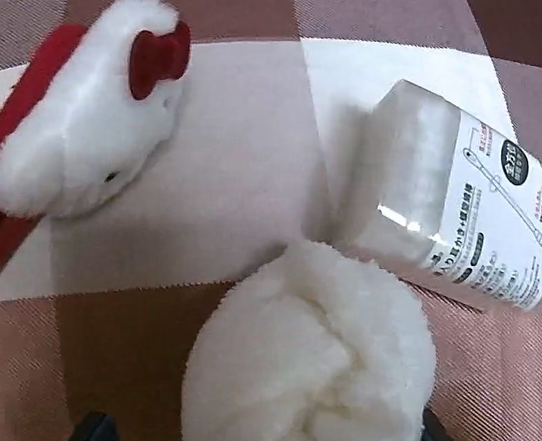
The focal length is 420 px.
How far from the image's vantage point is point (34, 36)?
0.148 m

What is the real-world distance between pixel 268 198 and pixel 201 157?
27 mm

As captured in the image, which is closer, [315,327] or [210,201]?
[315,327]

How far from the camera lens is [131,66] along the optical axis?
0.300ft

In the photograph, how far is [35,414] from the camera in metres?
0.116

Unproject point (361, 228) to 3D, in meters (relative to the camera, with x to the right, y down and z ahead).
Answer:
(0.025, 0.002, 0.114)

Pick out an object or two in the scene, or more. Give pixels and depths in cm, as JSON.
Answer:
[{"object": "red-and-white plush slipper", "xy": [79, 145], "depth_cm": 9.5}, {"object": "white fluffy ball", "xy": [312, 412], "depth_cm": 8.4}]

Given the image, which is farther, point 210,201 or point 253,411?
point 210,201

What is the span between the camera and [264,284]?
107mm

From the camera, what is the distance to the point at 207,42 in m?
0.156

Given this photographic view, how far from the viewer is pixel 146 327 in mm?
129

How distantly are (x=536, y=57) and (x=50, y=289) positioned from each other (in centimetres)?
25.7

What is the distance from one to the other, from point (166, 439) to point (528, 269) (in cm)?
13.0

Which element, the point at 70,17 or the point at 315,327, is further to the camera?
the point at 70,17

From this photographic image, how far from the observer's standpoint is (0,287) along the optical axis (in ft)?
0.405

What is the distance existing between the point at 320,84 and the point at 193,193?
2.58 inches

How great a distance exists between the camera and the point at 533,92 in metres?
0.181

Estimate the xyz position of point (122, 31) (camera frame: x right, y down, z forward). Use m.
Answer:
(-0.035, -0.047, 0.091)
